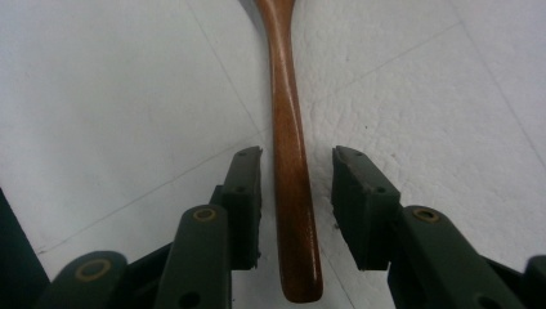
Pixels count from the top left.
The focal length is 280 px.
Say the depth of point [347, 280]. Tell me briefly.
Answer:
Close to 114 millimeters.
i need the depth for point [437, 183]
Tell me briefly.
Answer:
Depth: 112 millimeters.
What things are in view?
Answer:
Gripper fingers, a wooden handle, a white surface
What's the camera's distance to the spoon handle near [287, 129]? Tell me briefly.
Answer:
That's 109 millimeters.
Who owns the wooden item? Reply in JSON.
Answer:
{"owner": null, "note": "can't tell from the photo"}
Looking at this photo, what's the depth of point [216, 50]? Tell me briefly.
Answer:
Looks like 114 millimeters.
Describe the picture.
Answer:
A glossy brown wooden handle lies on a white, lined surface between the two open dark fingers of a gripper.
